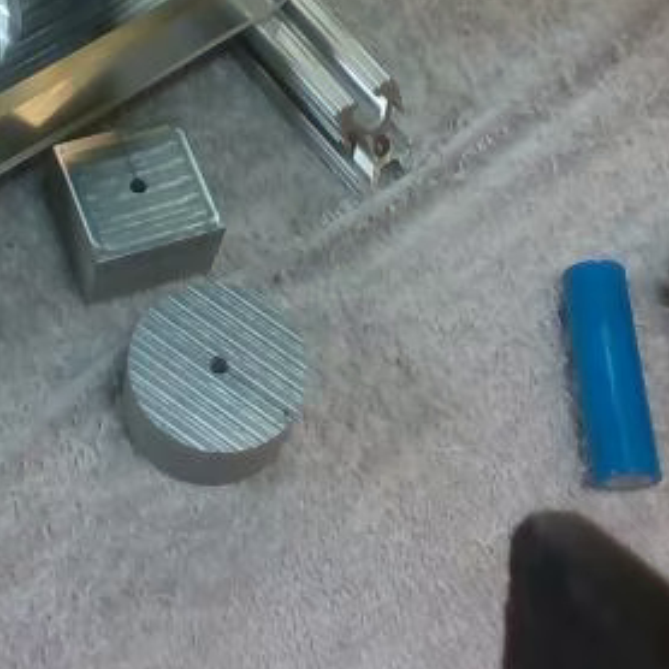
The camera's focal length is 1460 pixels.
(1) Give me a length estimate for the blue cylinder near (x=600, y=321). Answer in cm. Format: JSON
Solution: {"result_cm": 6.5}
(2) The blue cylinder near (x=600, y=321): how wide, in cm? Format: JSON
Solution: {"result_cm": 1.8}
